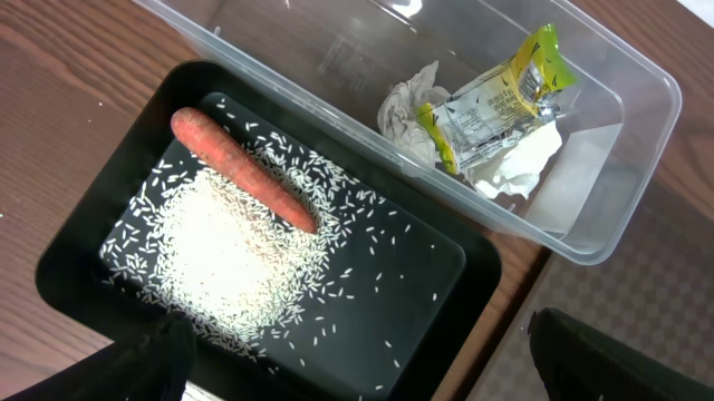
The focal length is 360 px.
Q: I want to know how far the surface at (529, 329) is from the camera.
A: around 31.2 centimetres
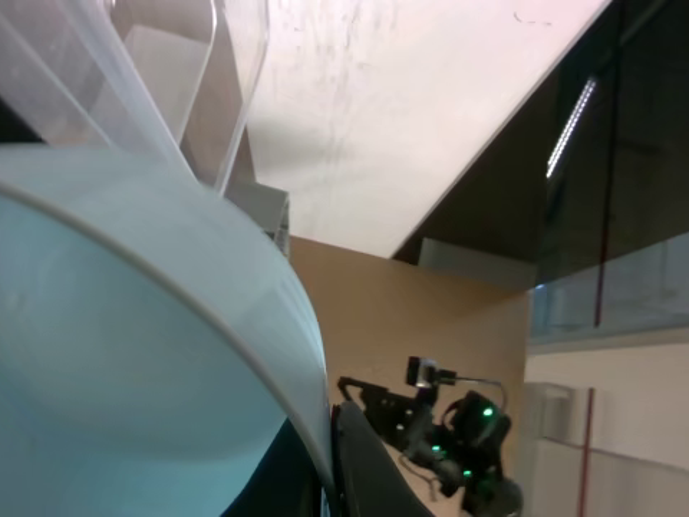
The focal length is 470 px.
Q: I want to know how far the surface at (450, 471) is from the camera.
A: around 62.8 centimetres
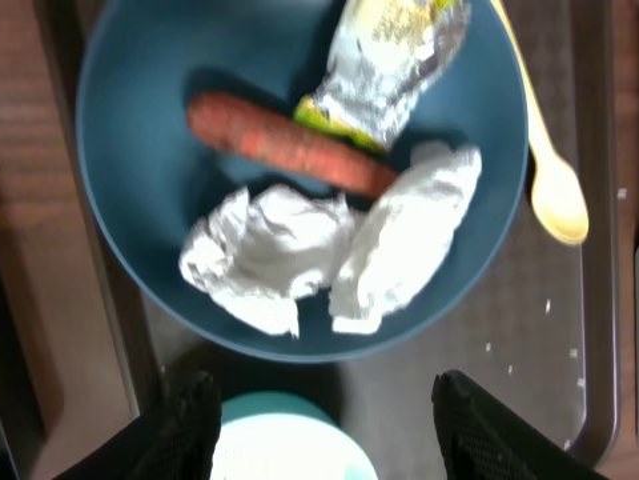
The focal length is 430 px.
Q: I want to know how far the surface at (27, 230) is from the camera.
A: around 21.9 centimetres
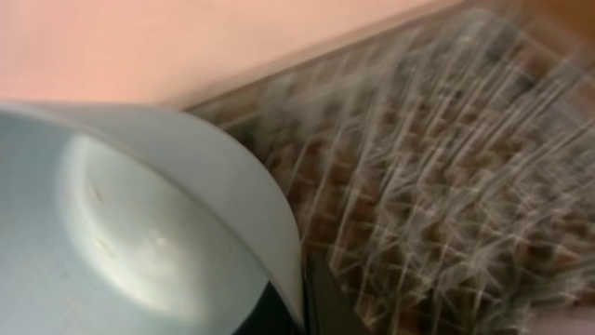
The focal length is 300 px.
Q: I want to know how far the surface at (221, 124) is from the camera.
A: around 37.3 centimetres
